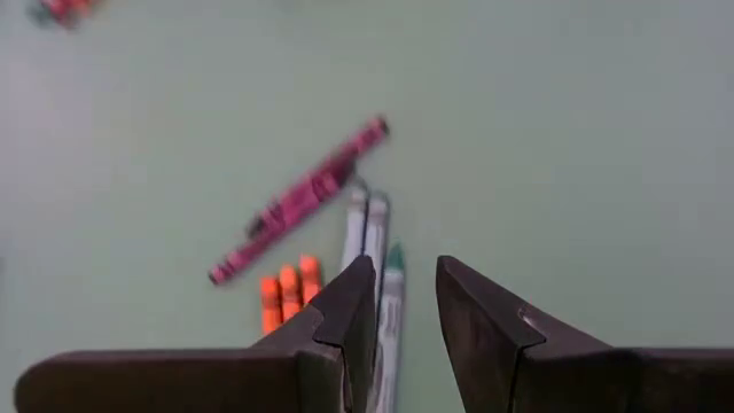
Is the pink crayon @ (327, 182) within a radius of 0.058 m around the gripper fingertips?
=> nope
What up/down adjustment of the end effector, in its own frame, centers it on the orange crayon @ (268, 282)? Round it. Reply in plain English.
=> Go 0.04 m down.
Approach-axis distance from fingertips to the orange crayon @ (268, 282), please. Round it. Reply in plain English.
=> Still 0.07 m.
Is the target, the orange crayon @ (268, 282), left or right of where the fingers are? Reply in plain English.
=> Left, as far as I can tell.
